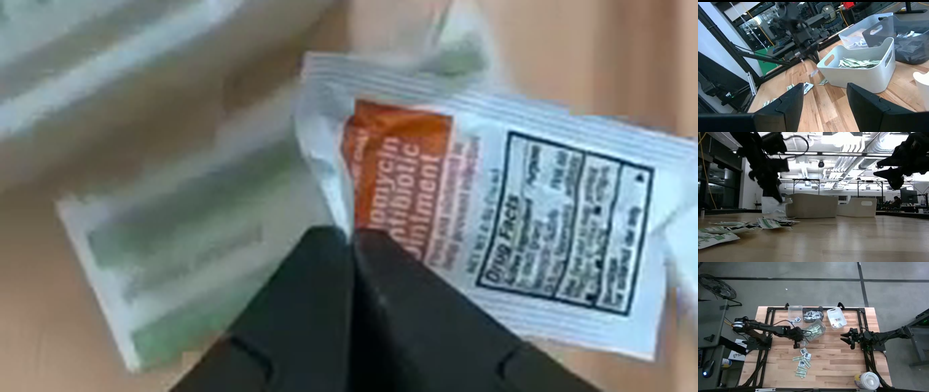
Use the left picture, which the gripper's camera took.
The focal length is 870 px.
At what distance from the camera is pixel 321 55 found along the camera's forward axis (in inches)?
6.48

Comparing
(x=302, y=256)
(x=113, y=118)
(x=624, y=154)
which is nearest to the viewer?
(x=302, y=256)

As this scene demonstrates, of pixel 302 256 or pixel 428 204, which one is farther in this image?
pixel 428 204

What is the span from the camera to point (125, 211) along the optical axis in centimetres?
15.8

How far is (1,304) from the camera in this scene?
0.155 m

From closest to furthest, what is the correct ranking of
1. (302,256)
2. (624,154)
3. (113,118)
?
(302,256), (113,118), (624,154)

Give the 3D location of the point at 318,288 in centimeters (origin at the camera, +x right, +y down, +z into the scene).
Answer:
(-0.3, 0.9, 8.9)

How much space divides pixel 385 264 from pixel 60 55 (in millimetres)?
43

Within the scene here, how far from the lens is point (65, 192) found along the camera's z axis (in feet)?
0.519

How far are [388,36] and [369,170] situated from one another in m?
0.027

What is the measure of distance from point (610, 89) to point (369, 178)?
0.050 metres

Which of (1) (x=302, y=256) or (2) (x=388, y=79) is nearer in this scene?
(1) (x=302, y=256)

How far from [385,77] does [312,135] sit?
1.8 cm

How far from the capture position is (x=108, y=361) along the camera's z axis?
0.155 meters

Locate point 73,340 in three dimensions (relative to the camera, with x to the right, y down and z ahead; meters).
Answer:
(-0.050, 0.026, 0.155)

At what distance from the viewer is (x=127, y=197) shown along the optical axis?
15.9 cm

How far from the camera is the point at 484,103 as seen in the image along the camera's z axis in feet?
0.543

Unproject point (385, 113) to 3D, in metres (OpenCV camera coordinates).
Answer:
(0.006, -0.015, 0.163)

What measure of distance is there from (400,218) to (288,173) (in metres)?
0.022

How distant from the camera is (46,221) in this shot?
157mm

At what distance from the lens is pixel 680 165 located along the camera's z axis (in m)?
0.165

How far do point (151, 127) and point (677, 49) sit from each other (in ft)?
0.333

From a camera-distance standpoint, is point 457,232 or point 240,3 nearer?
point 240,3
